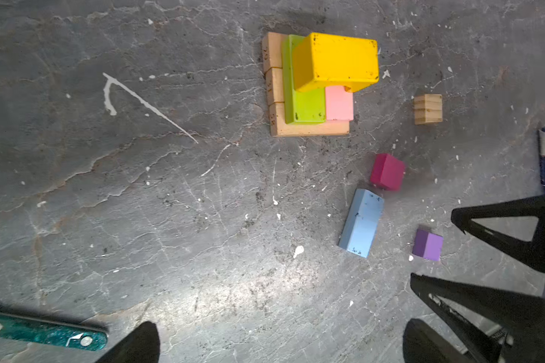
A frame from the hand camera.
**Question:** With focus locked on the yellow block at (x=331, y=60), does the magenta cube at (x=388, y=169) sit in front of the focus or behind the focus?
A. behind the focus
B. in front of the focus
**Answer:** A.

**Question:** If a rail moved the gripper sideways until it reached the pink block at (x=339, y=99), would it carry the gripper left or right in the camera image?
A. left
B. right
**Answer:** B.

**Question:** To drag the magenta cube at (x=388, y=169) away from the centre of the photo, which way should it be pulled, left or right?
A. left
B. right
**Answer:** B.

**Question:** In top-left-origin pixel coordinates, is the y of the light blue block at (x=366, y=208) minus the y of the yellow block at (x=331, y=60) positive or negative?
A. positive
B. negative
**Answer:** A.

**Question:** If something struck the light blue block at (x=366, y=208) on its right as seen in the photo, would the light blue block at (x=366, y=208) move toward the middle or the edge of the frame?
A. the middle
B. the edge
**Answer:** A.

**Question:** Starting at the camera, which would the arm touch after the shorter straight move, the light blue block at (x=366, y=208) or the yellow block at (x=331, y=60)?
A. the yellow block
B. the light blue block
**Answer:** A.

